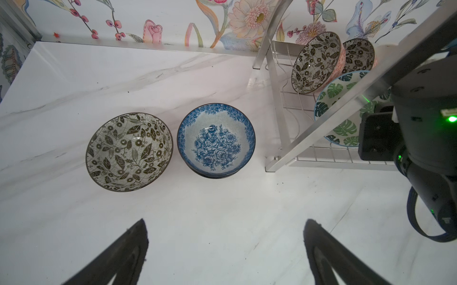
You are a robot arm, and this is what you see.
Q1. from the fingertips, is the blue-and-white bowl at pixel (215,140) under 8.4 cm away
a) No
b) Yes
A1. a)

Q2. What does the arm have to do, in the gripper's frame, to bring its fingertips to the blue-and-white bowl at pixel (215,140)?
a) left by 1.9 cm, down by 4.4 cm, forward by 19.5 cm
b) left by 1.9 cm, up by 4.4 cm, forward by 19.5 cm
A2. a)

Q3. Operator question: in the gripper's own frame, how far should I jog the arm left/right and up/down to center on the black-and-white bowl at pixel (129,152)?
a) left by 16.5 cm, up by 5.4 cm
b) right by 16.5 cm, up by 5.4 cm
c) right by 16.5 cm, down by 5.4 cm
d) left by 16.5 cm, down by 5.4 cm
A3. d)

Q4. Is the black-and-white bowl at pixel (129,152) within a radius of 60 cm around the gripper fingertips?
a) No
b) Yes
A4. b)

